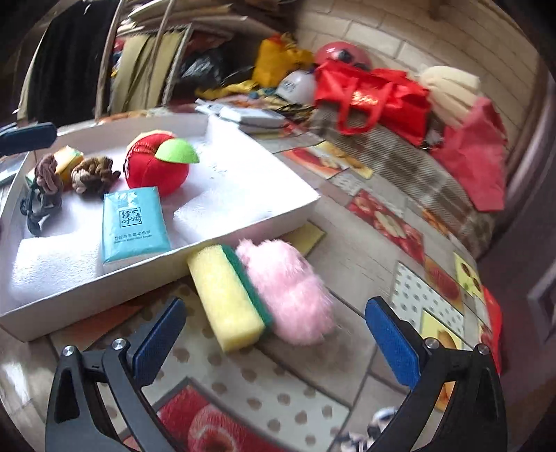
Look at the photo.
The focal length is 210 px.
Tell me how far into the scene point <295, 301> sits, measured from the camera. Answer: roughly 11.0cm
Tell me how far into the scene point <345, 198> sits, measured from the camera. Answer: roughly 33.2cm
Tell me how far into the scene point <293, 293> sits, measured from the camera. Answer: roughly 11.2cm
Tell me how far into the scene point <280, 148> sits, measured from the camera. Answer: roughly 40.2cm
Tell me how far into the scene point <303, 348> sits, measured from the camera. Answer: roughly 14.0cm
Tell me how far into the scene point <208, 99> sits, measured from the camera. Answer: roughly 92.3cm
